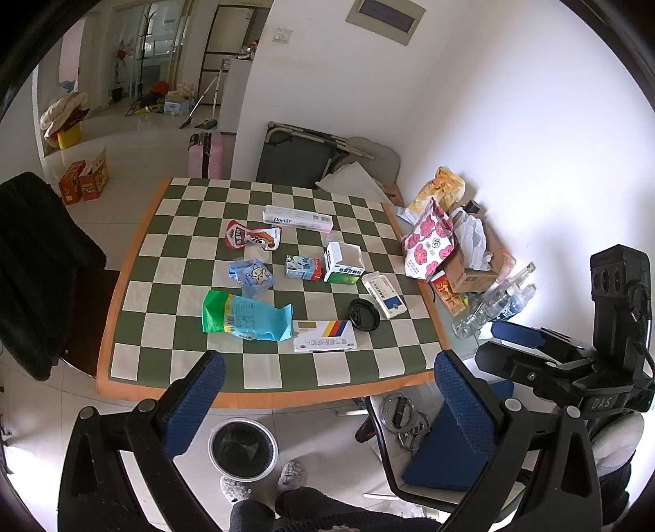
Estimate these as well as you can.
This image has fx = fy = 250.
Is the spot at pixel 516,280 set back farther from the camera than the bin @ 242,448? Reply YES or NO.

NO.

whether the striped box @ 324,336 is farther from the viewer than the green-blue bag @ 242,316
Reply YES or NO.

YES.

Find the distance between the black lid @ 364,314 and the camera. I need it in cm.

63 centimetres.

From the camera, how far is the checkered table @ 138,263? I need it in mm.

493 millimetres.

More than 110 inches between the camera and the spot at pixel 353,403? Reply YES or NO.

NO.

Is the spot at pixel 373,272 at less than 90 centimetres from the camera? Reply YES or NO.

YES.

